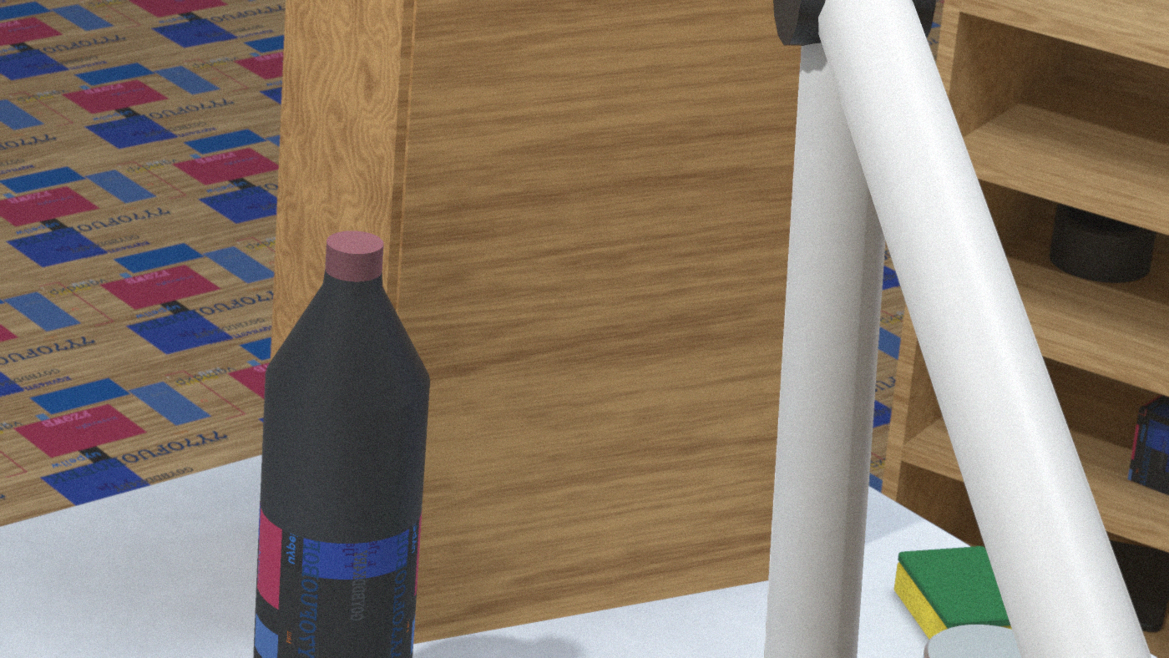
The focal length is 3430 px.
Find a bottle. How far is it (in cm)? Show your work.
Location: (342, 472)
Edges: (262, 442), (425, 449)
Apparent span = √((425 − 262)² + (449 − 442)²) = 163 px
Actual span ≈ 8.7 cm
Distance from the camera = focal length × actual span / apparent span = 3430 × 8.7 / 163 = 183.1 cm
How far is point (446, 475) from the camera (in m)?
2.000
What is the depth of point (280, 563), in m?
1.842
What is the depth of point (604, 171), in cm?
196.1
